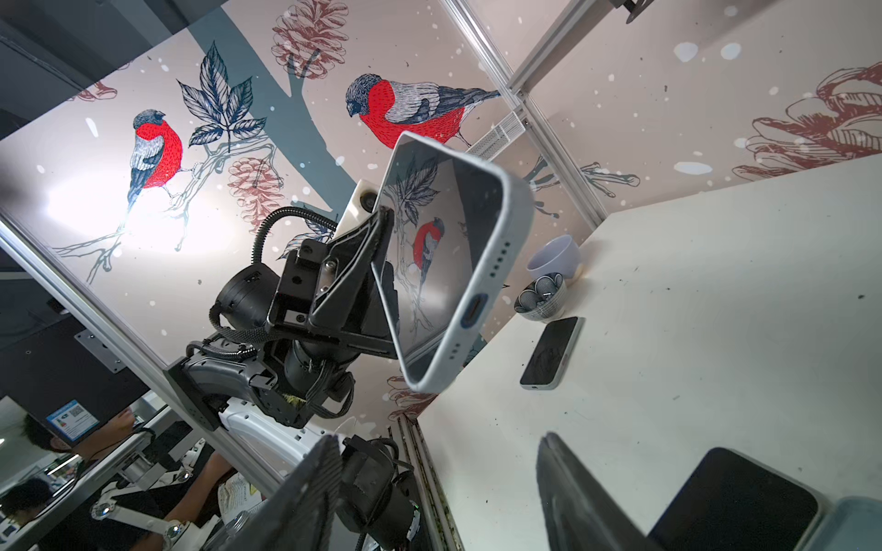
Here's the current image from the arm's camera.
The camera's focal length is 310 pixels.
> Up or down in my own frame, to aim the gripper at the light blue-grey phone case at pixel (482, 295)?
up
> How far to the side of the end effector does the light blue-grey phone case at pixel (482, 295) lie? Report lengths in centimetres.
1.3 cm right
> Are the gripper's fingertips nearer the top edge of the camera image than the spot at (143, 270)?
no
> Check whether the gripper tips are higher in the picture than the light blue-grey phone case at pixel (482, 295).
no
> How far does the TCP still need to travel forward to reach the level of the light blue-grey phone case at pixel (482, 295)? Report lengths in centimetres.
1.2 cm
